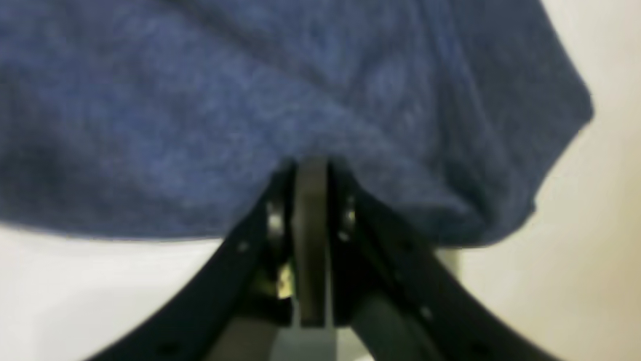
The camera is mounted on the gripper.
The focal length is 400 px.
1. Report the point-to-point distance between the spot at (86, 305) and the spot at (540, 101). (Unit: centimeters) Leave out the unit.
15.0
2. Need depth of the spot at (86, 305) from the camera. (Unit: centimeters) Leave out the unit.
12.4
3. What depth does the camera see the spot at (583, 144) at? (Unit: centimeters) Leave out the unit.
11.9
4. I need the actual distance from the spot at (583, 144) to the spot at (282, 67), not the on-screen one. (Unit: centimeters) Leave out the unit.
9.6
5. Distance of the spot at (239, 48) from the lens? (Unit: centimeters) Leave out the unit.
12.2
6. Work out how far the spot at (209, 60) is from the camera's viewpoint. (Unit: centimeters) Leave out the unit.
12.1
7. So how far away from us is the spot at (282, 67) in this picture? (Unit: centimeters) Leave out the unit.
12.2
